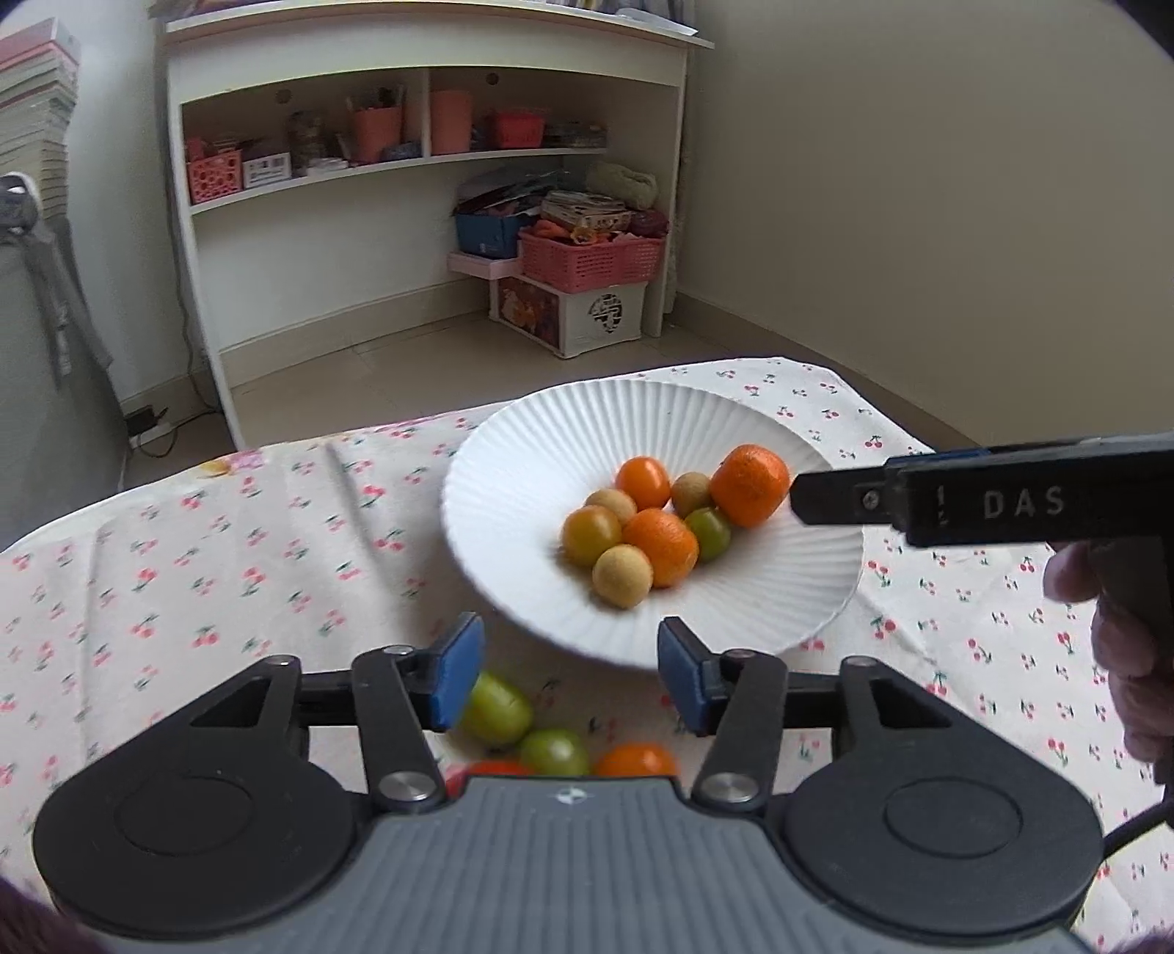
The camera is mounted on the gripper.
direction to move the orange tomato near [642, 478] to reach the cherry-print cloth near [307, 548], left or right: left
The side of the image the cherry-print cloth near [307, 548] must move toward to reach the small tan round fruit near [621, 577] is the right.
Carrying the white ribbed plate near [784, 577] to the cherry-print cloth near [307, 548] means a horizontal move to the left in the frame.
